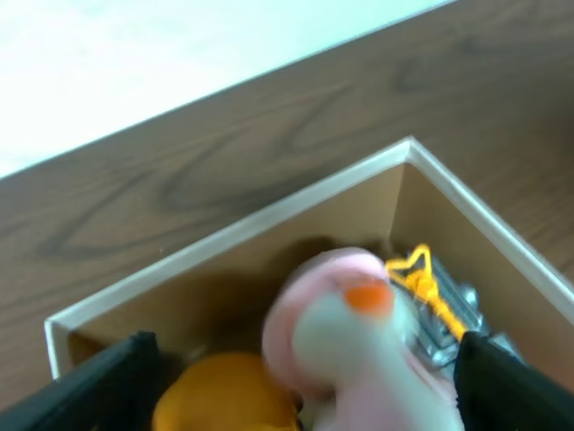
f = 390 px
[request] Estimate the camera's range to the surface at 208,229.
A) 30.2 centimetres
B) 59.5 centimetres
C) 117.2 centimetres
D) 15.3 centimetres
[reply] A) 30.2 centimetres
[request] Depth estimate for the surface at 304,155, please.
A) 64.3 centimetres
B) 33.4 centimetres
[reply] B) 33.4 centimetres
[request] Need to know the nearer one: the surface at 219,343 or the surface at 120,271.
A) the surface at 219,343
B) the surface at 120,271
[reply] A) the surface at 219,343
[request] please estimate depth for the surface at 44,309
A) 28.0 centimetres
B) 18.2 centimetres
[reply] A) 28.0 centimetres
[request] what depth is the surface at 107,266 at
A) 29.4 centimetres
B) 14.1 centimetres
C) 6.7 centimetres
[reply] A) 29.4 centimetres
